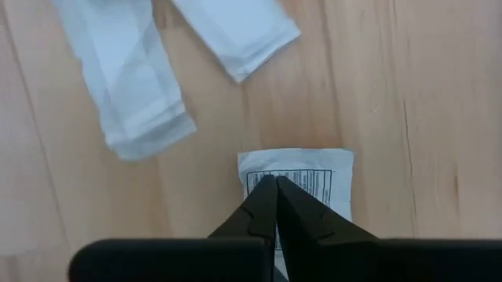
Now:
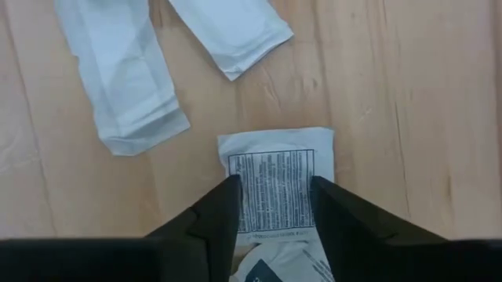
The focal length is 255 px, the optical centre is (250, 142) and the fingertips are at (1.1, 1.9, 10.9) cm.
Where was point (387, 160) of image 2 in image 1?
[393, 158]
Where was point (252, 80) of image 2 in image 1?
[260, 81]
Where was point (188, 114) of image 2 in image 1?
[195, 118]
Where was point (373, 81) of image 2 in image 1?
[380, 80]
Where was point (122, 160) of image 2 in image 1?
[129, 164]
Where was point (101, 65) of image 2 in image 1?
[105, 69]
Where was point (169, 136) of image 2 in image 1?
[176, 140]
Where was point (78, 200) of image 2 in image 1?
[88, 201]
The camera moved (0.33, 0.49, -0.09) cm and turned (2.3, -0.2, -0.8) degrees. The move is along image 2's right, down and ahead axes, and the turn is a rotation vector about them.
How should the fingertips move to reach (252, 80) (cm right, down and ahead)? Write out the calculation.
In image 1: (260, 81)
Lens distortion: small
Without the rotation = (260, 81) rotated by (-2.3, 0.2, 0.8) degrees = (262, 92)
Shift in y = 92 − 80 = 12 px
Pixels from centre = 92 − 142 = -50 px
Depth = (focal length × move down − pixels from centre × move ahead) / shift = (255 × 0.49 − (-50) × (-0.09)) / 12 = (124.95 − 4.5) / 12 = 120.45 / 12 = 10.0 cm
Right of the camera = (x − centre x) × depth / focal length = (252 − 250) × 10.0 / 255 = 0.1 cm
Down from the camera = (y − centre y) × depth / focal length = (80 − 142) × 10.0 / 255 = -2.4 cm
From the fingertips = (right, down, depth) − fingertips = (0.1, -2.4, 10.0) − (1.1, 1.9, 10.9) = (-1.0, -4.3, -0.9) cm
Between the fingers? no
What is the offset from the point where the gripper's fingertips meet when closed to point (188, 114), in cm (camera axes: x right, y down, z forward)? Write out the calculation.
In image 1: (195, 118)
Lens distortion: small
Without the rotation = (195, 118) rotated by (-2.3, 0.2, 0.8) degrees = (196, 128)
Shift in y = 128 − 114 = 14 px
Pixels from centre = 128 − 142 = -14 px
Depth = (focal length × move down − pixels from centre × move ahead) / shift = (255 × 0.49 − (-14) × (-0.09)) / 14 = (124.95 − 1.26) / 14 = 123.69 / 14 = 8.8 cm
Right of the camera = (x − centre x) × depth / focal length = (188 − 250) × 8.8 / 255 = -2.1 cm
Down from the camera = (y − centre y) × depth / focal length = (114 − 142) × 8.8 / 255 = -1.0 cm
From the fingertips = (right, down, depth) − fingertips = (-2.1, -1.0, 8.8) − (1.1, 1.9, 10.9) = (-3.2, -2.9, -2.1) cm
Between the fingers? no
